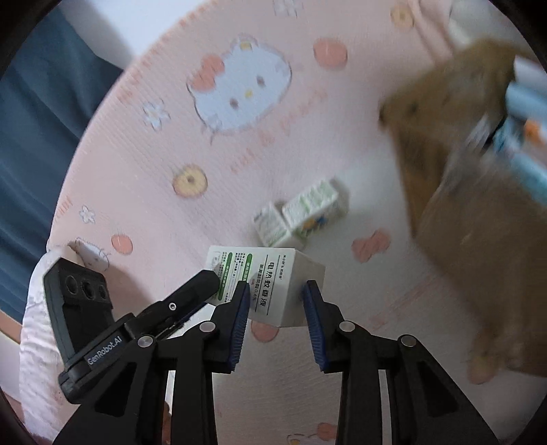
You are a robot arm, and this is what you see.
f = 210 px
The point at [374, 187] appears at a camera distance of 32 cm.
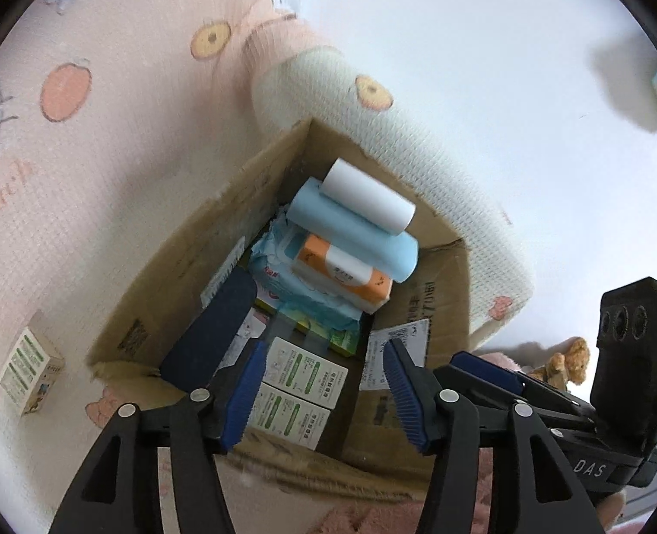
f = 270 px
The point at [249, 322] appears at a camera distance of 28 cm.
